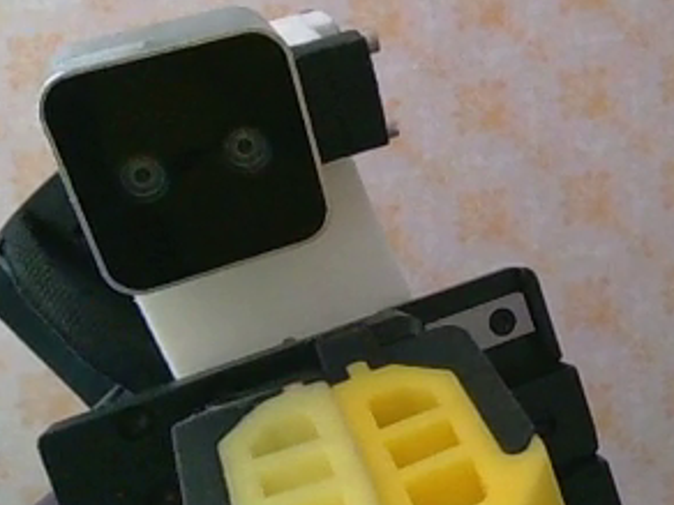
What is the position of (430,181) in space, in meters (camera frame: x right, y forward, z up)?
(0.083, 0.787, 0.062)

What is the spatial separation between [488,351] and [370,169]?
1.980ft

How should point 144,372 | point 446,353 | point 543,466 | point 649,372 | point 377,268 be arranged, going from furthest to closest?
point 649,372 → point 144,372 → point 377,268 → point 446,353 → point 543,466

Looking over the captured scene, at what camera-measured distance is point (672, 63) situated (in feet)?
2.513

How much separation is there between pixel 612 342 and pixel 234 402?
26.19 inches

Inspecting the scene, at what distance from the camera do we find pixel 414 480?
0.133m

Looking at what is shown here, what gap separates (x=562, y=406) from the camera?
0.618 ft

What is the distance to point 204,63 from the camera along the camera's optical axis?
162 mm

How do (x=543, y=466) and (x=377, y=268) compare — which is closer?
(x=543, y=466)

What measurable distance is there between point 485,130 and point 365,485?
676 millimetres

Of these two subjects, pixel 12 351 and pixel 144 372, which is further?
pixel 12 351

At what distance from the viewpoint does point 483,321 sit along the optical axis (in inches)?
7.64

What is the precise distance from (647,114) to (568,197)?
103 mm

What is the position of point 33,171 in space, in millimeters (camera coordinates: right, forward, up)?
(-248, 809, 68)

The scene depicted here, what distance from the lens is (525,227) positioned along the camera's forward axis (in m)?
0.782

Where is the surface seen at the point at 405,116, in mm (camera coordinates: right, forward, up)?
(60, 786, 118)

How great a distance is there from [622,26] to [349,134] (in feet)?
2.168

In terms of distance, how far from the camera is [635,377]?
2.559 ft

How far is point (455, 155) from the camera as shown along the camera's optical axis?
78.4cm

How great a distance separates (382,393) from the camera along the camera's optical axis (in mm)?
155

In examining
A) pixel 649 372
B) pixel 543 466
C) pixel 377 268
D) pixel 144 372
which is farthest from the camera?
pixel 649 372

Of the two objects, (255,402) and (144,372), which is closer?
(255,402)

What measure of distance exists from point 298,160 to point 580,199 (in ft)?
2.118
